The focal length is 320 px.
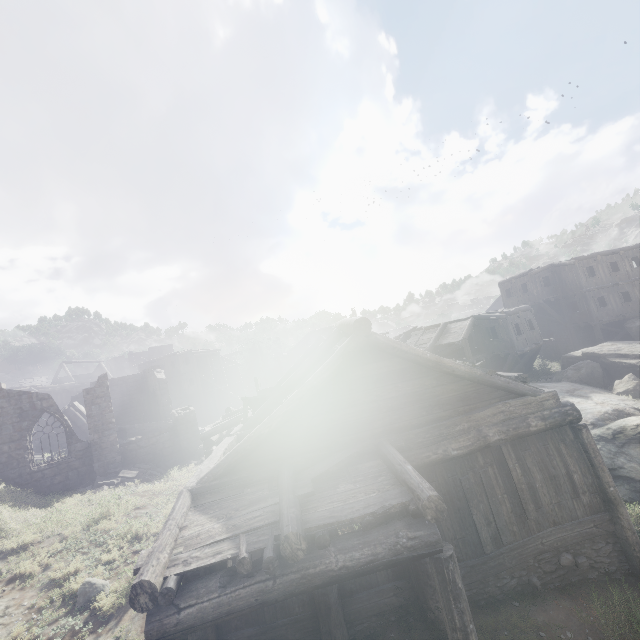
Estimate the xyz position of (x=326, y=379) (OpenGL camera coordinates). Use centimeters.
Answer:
(15, -135, -723)

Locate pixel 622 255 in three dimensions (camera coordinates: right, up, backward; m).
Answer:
(26.56, 5.66, -28.09)

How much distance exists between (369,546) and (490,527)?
3.96 m

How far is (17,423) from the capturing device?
17.5 m

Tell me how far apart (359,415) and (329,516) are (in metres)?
2.49

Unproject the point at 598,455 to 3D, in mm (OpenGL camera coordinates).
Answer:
(6575, -3199, -7555)

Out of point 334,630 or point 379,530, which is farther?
point 334,630

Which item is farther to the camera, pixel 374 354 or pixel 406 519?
pixel 374 354

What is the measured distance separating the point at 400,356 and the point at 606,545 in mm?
6348

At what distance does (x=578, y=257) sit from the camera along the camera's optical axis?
2775 cm

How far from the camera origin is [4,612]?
8.54m

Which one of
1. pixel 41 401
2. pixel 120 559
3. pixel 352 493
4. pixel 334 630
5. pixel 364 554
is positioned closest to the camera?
pixel 364 554

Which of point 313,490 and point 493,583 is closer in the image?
point 313,490

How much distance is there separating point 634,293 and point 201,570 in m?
37.0

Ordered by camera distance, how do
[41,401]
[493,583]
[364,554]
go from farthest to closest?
1. [41,401]
2. [493,583]
3. [364,554]

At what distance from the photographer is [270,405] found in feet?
38.3

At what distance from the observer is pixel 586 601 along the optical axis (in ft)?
21.6

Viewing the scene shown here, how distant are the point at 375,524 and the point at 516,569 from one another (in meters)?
4.49

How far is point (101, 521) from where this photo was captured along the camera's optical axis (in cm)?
1282

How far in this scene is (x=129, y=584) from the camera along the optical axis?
8.95 m

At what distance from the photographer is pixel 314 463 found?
7.13m

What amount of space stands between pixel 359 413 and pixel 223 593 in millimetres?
4061

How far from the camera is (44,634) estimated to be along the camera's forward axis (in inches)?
310
